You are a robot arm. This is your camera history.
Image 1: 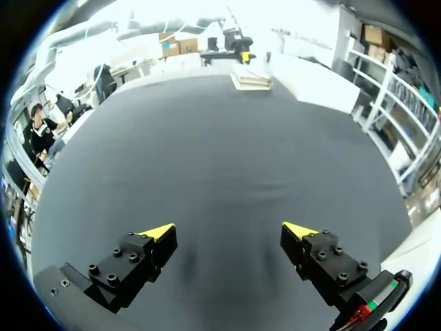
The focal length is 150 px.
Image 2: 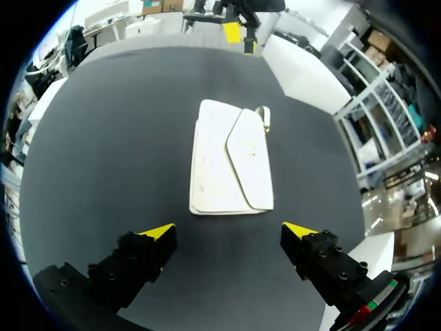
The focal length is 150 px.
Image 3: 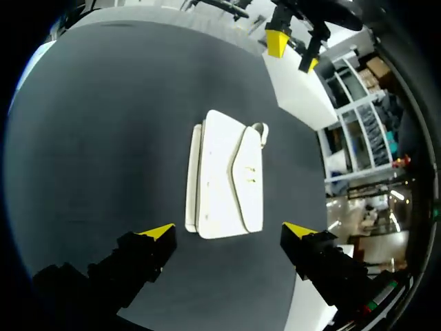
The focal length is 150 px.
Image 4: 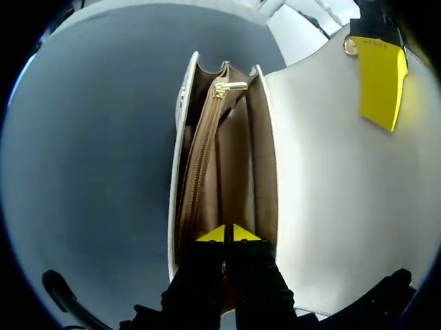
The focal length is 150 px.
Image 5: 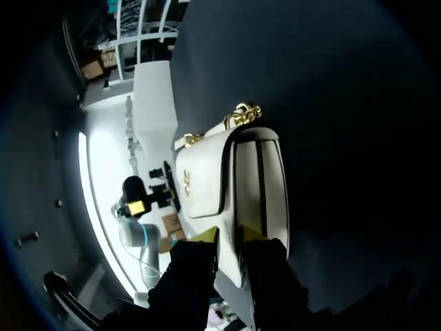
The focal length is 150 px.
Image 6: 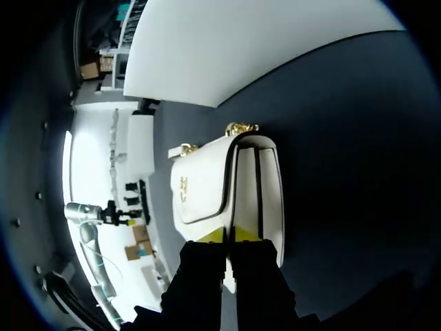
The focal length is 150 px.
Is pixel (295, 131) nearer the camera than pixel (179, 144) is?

yes

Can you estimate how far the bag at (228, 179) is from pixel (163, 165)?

480 millimeters

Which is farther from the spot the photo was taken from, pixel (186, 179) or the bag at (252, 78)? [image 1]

the bag at (252, 78)

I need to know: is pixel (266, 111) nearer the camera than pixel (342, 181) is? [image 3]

yes

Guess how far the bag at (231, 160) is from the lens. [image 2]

219 millimeters

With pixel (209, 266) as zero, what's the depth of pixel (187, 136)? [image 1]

149 millimeters

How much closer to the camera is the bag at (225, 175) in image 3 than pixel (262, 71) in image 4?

50 millimeters

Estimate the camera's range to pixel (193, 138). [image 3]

265 millimeters

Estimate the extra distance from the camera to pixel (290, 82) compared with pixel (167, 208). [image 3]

206 millimeters

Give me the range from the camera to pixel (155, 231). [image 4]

157 millimeters

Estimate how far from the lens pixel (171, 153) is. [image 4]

177 millimeters

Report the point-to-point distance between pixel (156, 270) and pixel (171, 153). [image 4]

164 millimeters

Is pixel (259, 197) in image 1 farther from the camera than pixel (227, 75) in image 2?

no

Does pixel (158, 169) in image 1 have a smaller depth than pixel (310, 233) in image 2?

no

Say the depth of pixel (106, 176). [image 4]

137 millimeters

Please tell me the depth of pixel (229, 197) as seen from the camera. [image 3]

216 millimeters

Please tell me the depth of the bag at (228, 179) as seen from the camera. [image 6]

112 millimeters

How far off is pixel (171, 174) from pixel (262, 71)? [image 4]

291 millimeters

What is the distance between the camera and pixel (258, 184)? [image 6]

120 millimeters

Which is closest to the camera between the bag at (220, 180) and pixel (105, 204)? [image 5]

the bag at (220, 180)

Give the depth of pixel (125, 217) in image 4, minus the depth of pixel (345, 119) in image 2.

-1859 millimeters

